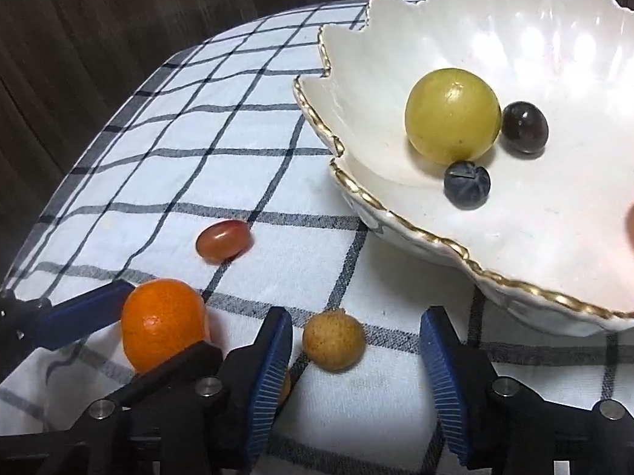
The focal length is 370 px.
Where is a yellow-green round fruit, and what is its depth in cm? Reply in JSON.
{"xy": [452, 115], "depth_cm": 15.9}
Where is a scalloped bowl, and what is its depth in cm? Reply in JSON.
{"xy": [563, 301], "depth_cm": 6.6}
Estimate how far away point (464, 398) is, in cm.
7.5
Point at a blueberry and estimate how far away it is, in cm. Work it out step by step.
Position in the image: (466, 186)
Opposite edges: (467, 161), (467, 210)
Size in pixels = 210 - 161 = 49 px
Physical size ≈ 2.2 cm
Distance = focal length * physical size / size in pixels = 370 * 2.2 / 49 = 16.6 cm
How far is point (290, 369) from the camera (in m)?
0.14
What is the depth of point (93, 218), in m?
0.22
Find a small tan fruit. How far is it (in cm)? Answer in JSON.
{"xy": [334, 338], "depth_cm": 12.6}
